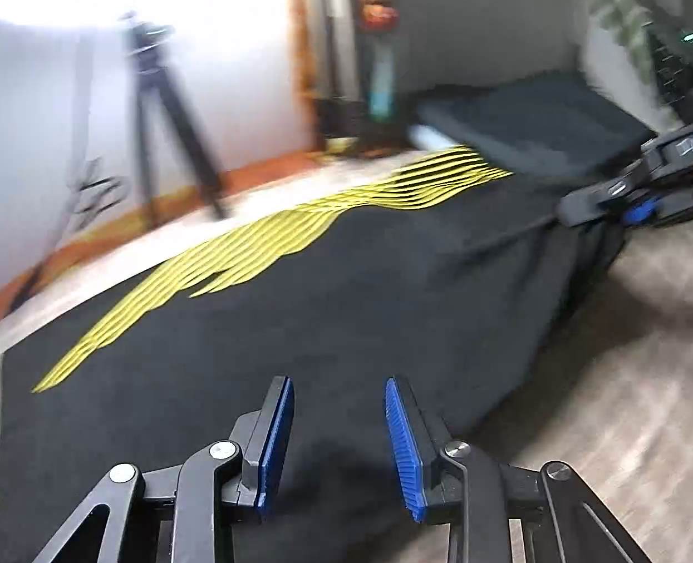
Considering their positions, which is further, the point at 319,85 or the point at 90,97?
the point at 319,85

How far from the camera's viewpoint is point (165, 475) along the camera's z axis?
0.211 ft

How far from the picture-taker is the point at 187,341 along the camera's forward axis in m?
0.190

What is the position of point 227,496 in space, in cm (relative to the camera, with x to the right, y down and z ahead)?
(-2.6, 4.6, 6.0)

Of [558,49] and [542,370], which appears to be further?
[558,49]

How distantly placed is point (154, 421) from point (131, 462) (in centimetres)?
2.7

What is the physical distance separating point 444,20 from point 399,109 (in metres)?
0.178

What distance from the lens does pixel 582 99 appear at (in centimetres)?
31.2

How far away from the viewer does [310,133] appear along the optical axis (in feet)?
1.288

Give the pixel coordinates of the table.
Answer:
(626,428)

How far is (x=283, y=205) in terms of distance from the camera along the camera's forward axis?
12.31 inches

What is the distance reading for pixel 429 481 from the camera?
0.066 meters

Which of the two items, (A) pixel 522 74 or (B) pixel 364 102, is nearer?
(B) pixel 364 102

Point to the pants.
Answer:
(290, 306)

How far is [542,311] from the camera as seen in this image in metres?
0.175

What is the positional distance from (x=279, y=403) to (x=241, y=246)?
0.602 ft

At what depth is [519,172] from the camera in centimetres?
26.8

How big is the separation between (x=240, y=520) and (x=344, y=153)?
36.7cm

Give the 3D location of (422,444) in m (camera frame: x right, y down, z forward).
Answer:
(0.019, 0.040, 0.076)
